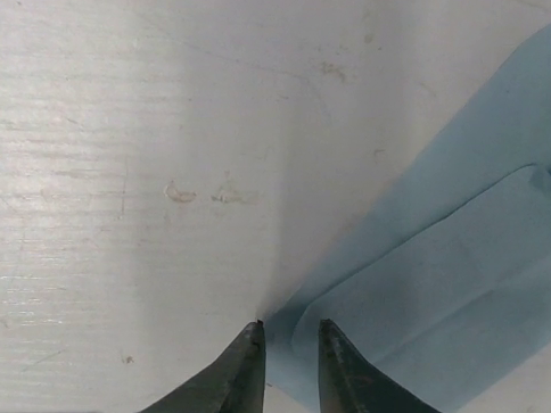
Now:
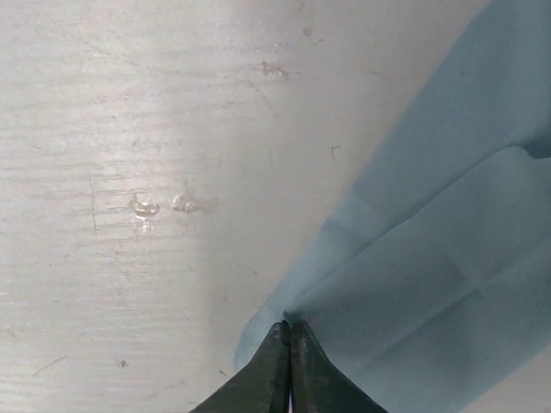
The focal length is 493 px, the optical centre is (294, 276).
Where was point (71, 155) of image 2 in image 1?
[109, 133]
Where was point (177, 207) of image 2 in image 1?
[214, 197]
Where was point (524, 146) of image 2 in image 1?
[545, 164]
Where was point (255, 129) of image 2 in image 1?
[306, 125]
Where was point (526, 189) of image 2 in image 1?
[538, 204]
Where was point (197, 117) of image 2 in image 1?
[250, 108]
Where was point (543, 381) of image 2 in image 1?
[530, 382]
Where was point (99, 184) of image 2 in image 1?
[135, 167]
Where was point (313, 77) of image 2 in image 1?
[368, 82]
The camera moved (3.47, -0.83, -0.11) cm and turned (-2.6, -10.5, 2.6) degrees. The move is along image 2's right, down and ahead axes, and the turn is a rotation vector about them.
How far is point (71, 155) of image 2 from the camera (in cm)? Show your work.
Same point in image 1: (109, 133)
Lens distortion: small
Without the rotation = (109, 133) rotated by (2.6, 10.5, -2.6) degrees = (198, 123)
Shift in x = 198 - 71 = 127 px
Pixels from centre = 198 - 294 = -96 px
Depth = (focal length * move right - pixels from centre * move ahead) / shift = (493 * 3.47 - (-96) * (-0.11)) / 127 = (1710.71 - 10.56) / 127 = 1700.15 / 127 = 13.4 cm
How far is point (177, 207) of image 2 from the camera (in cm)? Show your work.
Same point in image 1: (214, 197)
Lens distortion: small
Without the rotation = (214, 197) rotated by (2.6, 10.5, -2.6) degrees = (301, 177)
Shift in x = 301 - 177 = 124 px
Pixels from centre = 301 - 294 = 7 px
Depth = (focal length * move right - pixels from centre * move ahead) / shift = (493 * 3.47 - 7 * (-0.11)) / 124 = (1710.71 - (-0.77)) / 124 = 1711.48 / 124 = 13.8 cm
